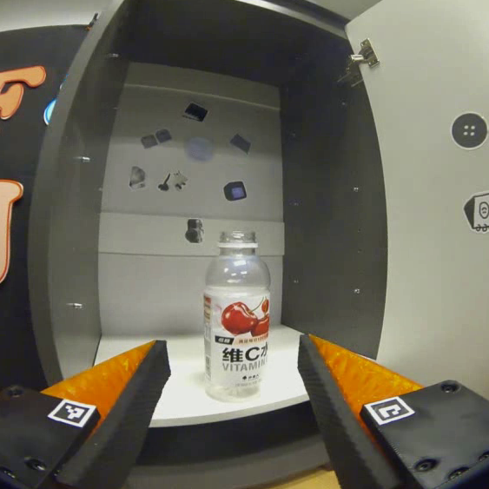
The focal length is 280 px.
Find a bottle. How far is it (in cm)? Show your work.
Position in the image: (238, 276)
Edge pixels: (204, 315), (269, 316)
Size in the image = sqrt((269 - 204)^2 + (316 - 315)^2) = 65 px
Real size: about 5.9 cm
Depth = focal length * real size / size in the image = 280 * 5.9 / 65 = 25.4 cm
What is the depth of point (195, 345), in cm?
40.9
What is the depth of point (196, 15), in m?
0.338
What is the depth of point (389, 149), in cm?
29.9
